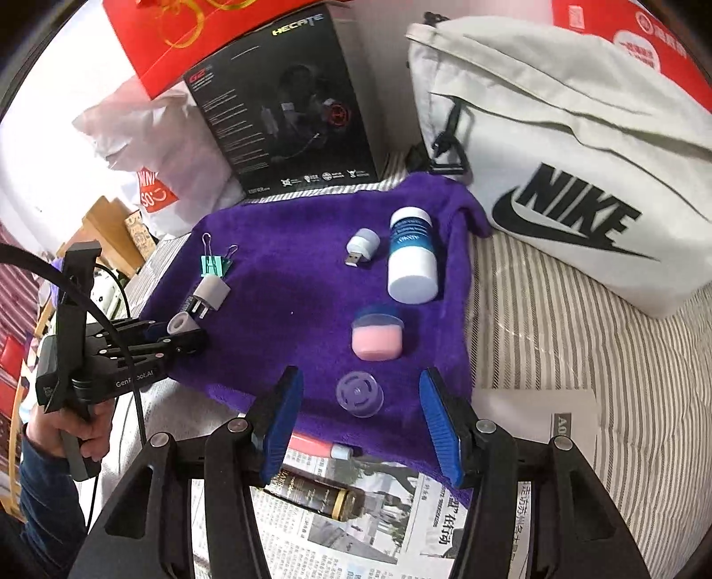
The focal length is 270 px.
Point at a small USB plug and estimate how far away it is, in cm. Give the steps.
Location: (363, 244)
Endpoints: (351, 263), (372, 231)
Apparent span = √((372 - 351)² + (263 - 231)²) = 38 px
Real span ≈ 3.4 cm
Distance = focal length × real span / apparent span = 270 × 3.4 / 38 = 24.2 cm
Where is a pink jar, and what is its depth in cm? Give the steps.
Location: (376, 335)
Endpoints: (351, 335), (402, 338)
Apparent span = √((402 - 351)² + (338 - 335)²) = 51 px
Real span ≈ 3.5 cm
Distance = focal length × real span / apparent span = 270 × 3.5 / 51 = 18.5 cm
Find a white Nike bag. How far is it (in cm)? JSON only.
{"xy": [566, 156], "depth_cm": 12.3}
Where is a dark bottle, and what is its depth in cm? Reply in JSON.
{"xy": [311, 490], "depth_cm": 14.1}
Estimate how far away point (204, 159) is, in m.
0.302
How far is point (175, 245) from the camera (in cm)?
39.1
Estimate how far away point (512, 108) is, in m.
0.137
